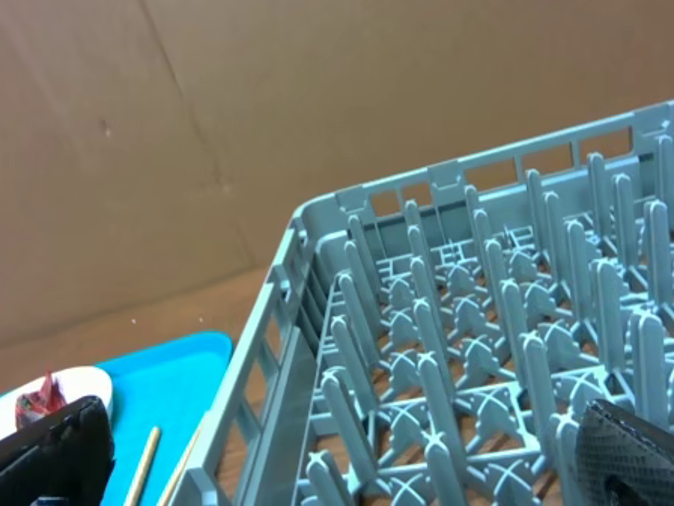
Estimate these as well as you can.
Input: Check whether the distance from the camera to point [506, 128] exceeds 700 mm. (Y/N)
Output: N
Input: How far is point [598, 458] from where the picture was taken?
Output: 88 mm
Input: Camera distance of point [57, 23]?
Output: 520 mm
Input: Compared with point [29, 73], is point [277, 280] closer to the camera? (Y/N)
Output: Y
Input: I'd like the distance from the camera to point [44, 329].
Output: 690 mm
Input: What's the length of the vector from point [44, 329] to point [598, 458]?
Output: 761 mm
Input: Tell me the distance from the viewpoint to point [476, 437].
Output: 295 mm
